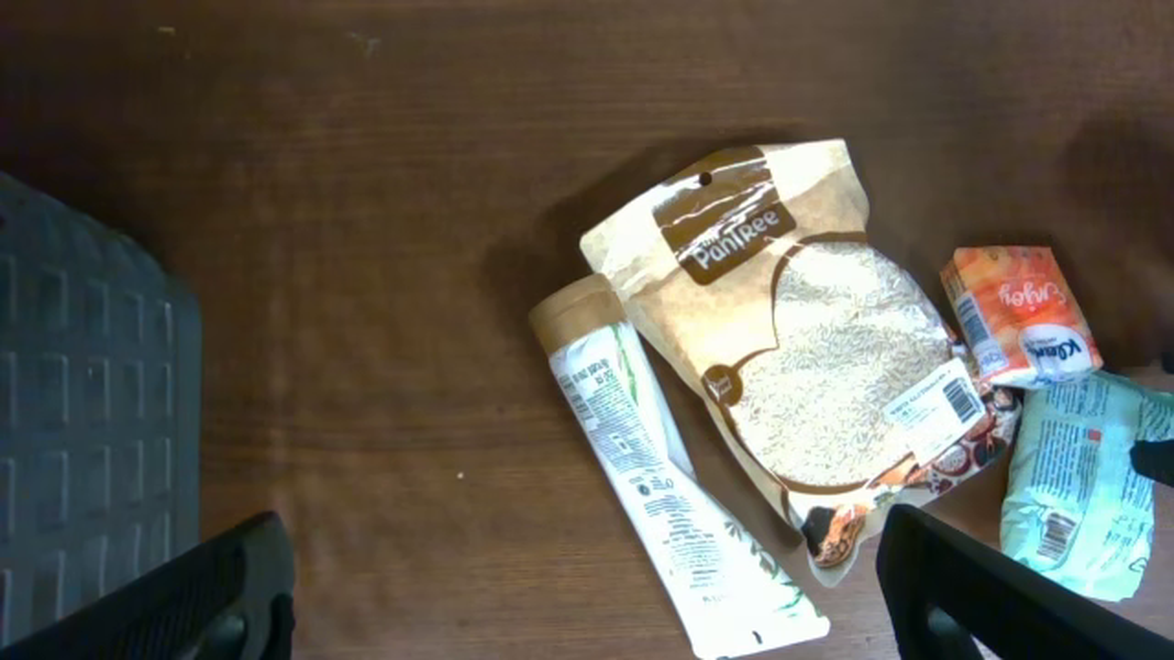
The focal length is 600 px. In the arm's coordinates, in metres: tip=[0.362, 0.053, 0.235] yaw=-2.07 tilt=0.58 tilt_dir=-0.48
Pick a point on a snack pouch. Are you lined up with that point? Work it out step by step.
Snack pouch: pixel (1077, 505)
Spot straight below the gripper: (590, 449)
Error right in the picture ~ 0.253 m
Error up in the picture ~ -0.026 m
Picture right, in the arm's axes = (cos(yaw), sin(yaw)) = (cos(-2.07), sin(-2.07)) = (-0.479, -0.878)
Picture up, in the arm's axes = (-sin(yaw), cos(yaw)) = (0.878, -0.479)
Move = error right * picture right + error up * picture up = 0.253 * (-0.479, -0.878) + (-0.026) * (0.878, -0.479) = (-0.144, -0.210) m
Goal = tip + move = (0.362, 0.053) + (-0.144, -0.210) = (0.218, -0.157) m
Distance to move = sqrt((-0.144)**2 + (-0.210)**2) = 0.255 m
Lined up (within 0.02 m)? 0.255 >= 0.02, so no
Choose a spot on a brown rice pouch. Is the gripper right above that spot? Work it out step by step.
Brown rice pouch: pixel (793, 323)
Spot straight below the gripper: (590, 449)
Error right in the picture ~ 0.111 m
Error up in the picture ~ 0.070 m
Picture right, in the arm's axes = (cos(yaw), sin(yaw)) = (cos(-2.07), sin(-2.07)) = (-0.479, -0.878)
Picture up, in the arm's axes = (-sin(yaw), cos(yaw)) = (0.878, -0.479)
Move = error right * picture right + error up * picture up = 0.111 * (-0.479, -0.878) + 0.070 * (0.878, -0.479) = (0.008, -0.131) m
Goal = tip + move = (0.362, 0.053) + (0.008, -0.131) = (0.370, -0.078) m
Distance to move = sqrt(0.008**2 + (-0.131)**2) = 0.131 m
Lined up (within 0.02 m)? 0.131 >= 0.02, so no
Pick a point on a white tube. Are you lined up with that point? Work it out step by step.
White tube: pixel (747, 613)
Spot straight below the gripper: (590, 449)
Error right in the picture ~ 0.080 m
Error up in the picture ~ -0.080 m
Picture right, in the arm's axes = (cos(yaw), sin(yaw)) = (cos(-2.07), sin(-2.07)) = (-0.479, -0.878)
Picture up, in the arm's axes = (-sin(yaw), cos(yaw)) = (0.878, -0.479)
Move = error right * picture right + error up * picture up = 0.080 * (-0.479, -0.878) + (-0.080) * (0.878, -0.479) = (-0.109, -0.032) m
Goal = tip + move = (0.362, 0.053) + (-0.109, -0.032) = (0.253, 0.021) m
Distance to move = sqrt((-0.109)**2 + (-0.032)**2) = 0.114 m
Lined up (within 0.02 m)? 0.114 >= 0.02, so no
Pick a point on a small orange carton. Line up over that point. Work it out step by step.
Small orange carton: pixel (1024, 329)
Spot straight below the gripper: (590, 449)
Error right in the picture ~ 0.225 m
Error up in the picture ~ 0.065 m
Picture right, in the arm's axes = (cos(yaw), sin(yaw)) = (cos(-2.07), sin(-2.07)) = (-0.479, -0.878)
Picture up, in the arm's axes = (-sin(yaw), cos(yaw)) = (0.878, -0.479)
Move = error right * picture right + error up * picture up = 0.225 * (-0.479, -0.878) + 0.065 * (0.878, -0.479) = (-0.051, -0.229) m
Goal = tip + move = (0.362, 0.053) + (-0.051, -0.229) = (0.311, -0.176) m
Distance to move = sqrt((-0.051)**2 + (-0.229)**2) = 0.235 m
Lined up before the move (within 0.02 m)? 0.235 >= 0.02, so no
